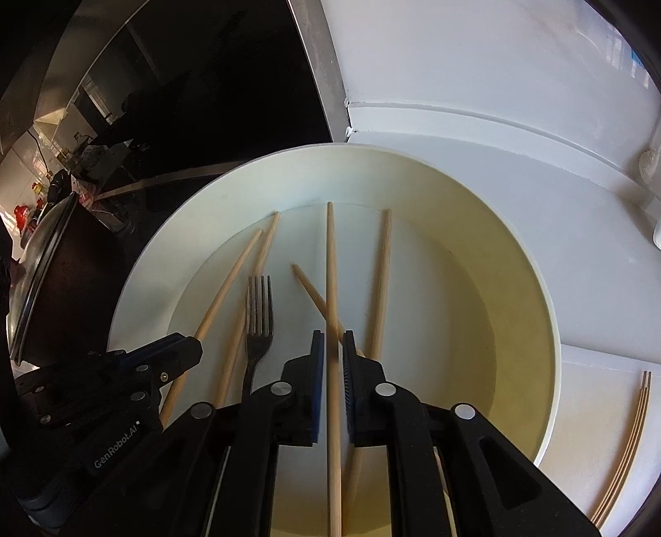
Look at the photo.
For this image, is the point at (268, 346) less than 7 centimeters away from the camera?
No
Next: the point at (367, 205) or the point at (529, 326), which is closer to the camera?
point at (529, 326)
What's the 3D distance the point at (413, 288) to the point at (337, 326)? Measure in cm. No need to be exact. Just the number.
6
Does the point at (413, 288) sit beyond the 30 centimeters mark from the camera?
No
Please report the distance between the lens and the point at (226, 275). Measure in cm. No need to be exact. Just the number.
20
